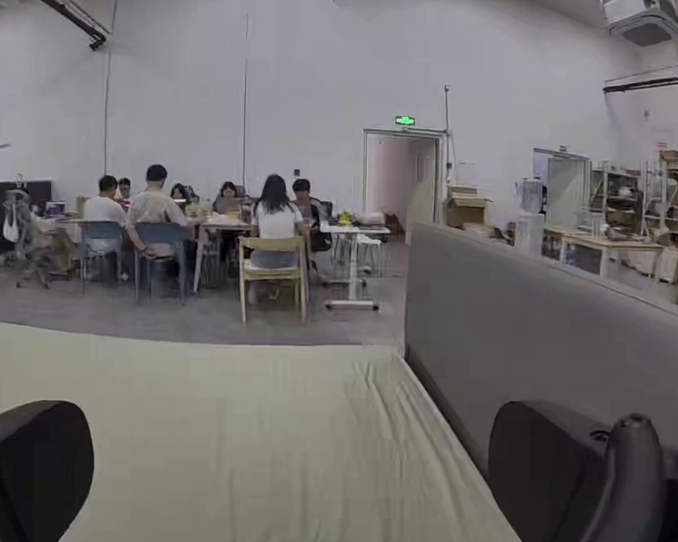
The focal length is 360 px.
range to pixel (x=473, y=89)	5914 millimeters
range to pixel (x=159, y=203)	2771 millimeters
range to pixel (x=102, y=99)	4821 millimeters
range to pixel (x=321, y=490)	692 millimeters
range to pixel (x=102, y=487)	569 millimeters
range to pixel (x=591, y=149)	6714 millimeters
